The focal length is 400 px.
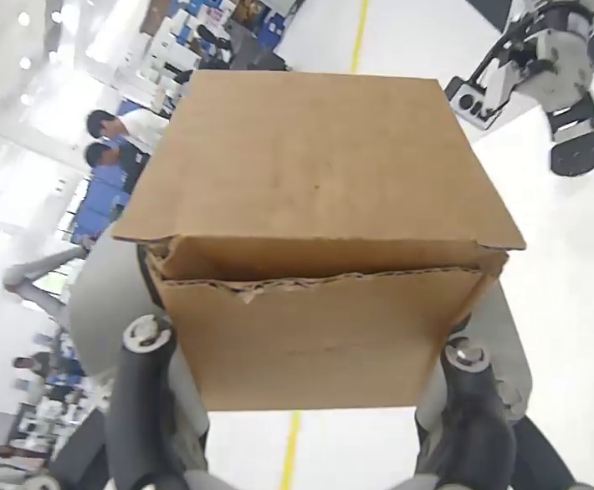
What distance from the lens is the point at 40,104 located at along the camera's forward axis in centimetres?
764.8

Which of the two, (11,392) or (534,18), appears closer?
(534,18)

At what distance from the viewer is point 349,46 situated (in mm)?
3391

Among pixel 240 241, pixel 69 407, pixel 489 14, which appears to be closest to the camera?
pixel 240 241

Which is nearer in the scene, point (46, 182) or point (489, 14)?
point (489, 14)

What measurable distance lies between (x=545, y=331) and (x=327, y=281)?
540mm

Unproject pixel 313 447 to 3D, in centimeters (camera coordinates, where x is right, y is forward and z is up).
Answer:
(7.6, 185.7, -95.5)

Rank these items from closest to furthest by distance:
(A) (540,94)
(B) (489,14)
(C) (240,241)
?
(C) (240,241) → (A) (540,94) → (B) (489,14)

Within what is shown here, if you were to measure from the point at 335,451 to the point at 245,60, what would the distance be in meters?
4.186

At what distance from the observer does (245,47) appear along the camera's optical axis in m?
4.629

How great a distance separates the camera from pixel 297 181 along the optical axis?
0.091 meters

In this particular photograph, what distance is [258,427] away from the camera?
7.725 feet

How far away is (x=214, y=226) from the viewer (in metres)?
0.081

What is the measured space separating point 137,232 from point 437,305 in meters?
0.067

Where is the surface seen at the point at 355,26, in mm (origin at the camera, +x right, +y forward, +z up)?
(513, 3446, 1908)

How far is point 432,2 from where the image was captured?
2462mm

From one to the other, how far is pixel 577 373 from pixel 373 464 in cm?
127.8

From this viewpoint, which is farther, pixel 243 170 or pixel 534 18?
pixel 534 18

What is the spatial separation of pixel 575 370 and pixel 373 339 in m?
0.496

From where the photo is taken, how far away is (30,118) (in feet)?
24.800

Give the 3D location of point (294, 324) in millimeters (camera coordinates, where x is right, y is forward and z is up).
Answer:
(0, 95, -19)

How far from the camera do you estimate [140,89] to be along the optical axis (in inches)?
305.13
